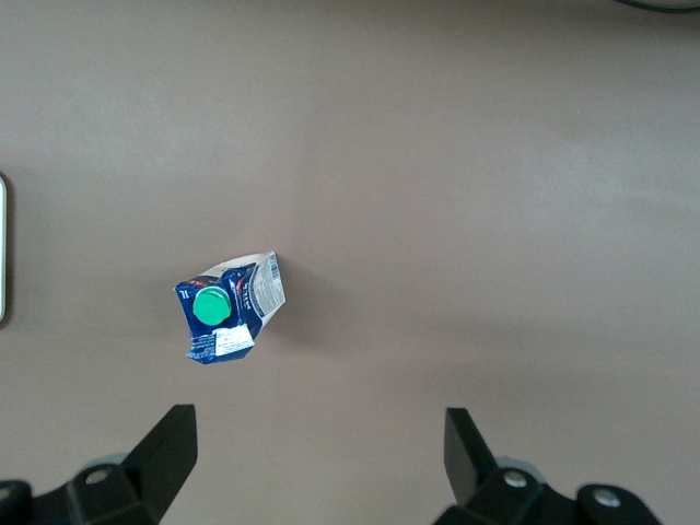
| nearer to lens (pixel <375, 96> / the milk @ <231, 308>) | milk @ <231, 308> |
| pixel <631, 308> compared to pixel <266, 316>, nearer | pixel <266, 316> |
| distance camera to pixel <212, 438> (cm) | 59.4 |
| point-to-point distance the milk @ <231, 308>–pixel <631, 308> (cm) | 54.1 |
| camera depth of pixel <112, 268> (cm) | 56.0 |
